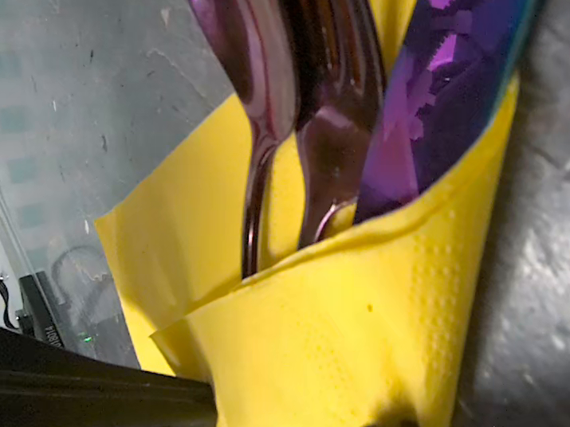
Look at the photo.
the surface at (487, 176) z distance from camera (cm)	6
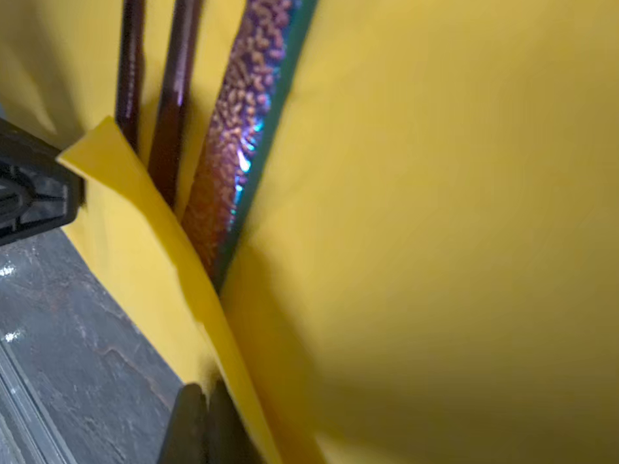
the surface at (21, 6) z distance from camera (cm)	11
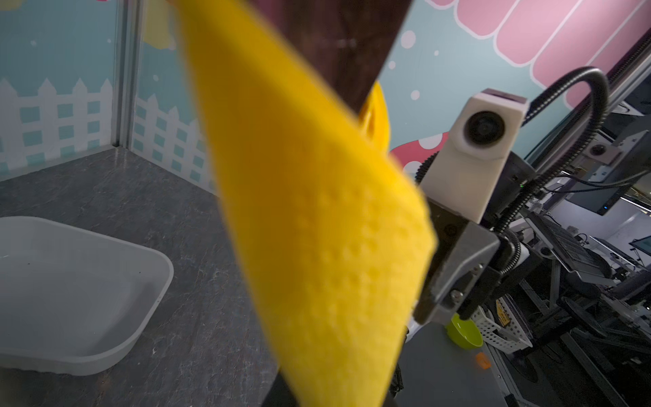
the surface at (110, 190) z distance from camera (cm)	51
